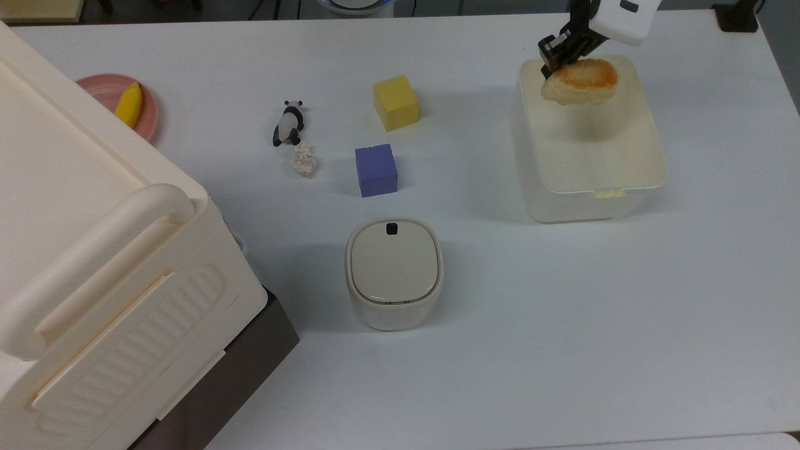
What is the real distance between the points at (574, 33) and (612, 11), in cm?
10.2
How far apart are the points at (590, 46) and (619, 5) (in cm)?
15.2
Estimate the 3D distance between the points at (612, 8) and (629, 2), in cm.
2.2
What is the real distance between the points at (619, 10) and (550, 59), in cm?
14.0
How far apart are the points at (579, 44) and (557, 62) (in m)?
0.05
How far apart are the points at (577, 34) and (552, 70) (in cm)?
9.8
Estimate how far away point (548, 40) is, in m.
0.73
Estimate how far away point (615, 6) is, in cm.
61.4
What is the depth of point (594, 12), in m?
0.63
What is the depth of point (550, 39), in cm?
74.3
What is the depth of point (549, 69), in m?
0.81
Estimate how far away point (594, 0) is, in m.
0.64
